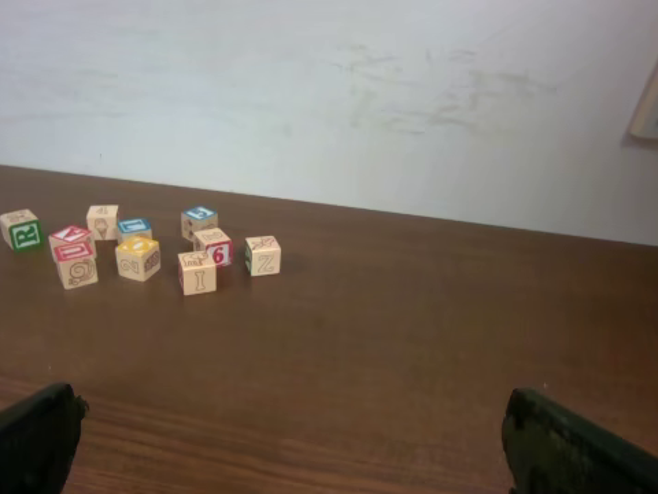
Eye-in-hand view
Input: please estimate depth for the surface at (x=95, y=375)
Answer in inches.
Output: 12.3 inches from the camera.
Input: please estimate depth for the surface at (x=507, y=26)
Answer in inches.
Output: 20.4 inches from the camera.
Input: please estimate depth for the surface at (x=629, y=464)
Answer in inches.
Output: 2.6 inches from the camera.
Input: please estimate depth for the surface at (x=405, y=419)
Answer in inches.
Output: 12.6 inches from the camera.
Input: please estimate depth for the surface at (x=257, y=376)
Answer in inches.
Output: 13.1 inches from the camera.
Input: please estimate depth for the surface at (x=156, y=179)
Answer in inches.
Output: 24.7 inches from the camera.
